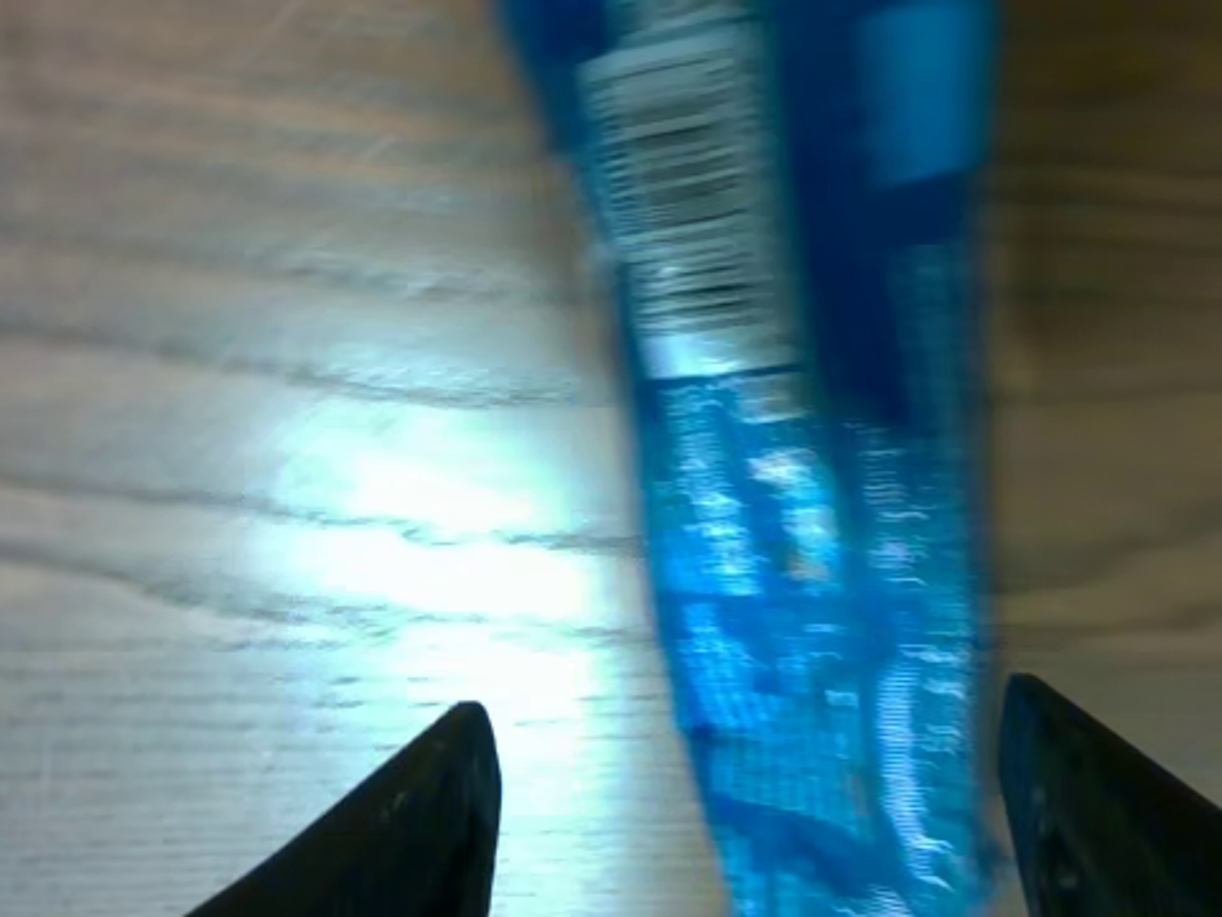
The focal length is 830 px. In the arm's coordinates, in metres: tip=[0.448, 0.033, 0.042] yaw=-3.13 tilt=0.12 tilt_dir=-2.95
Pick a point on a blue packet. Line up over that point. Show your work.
Blue packet: pixel (775, 475)
Where the gripper would land: (693, 555)
Gap right in the image ≈ 0.013 m
Gap up in the image ≈ 0.016 m
Image right, in the arm's axes = (cos(yaw), sin(yaw)) = (cos(-3.13), sin(-3.13)) = (-1.000, -0.012)
Image up, in the arm's axes = (-sin(yaw), cos(yaw)) = (0.012, -1.000)
Move = gap right × image right + gap up × image up = 0.013 × (-1.000, -0.012) + 0.016 × (0.012, -1.000) = (-0.013, -0.016) m
New position = tip + move = (0.448, 0.033) + (-0.013, -0.016) = (0.435, 0.017) m
Length of the move = √((-0.013)² + (-0.016)²) = 0.021 m
Lined up already (within 0.02 m)? 0.021 ≥ 0.02, so no
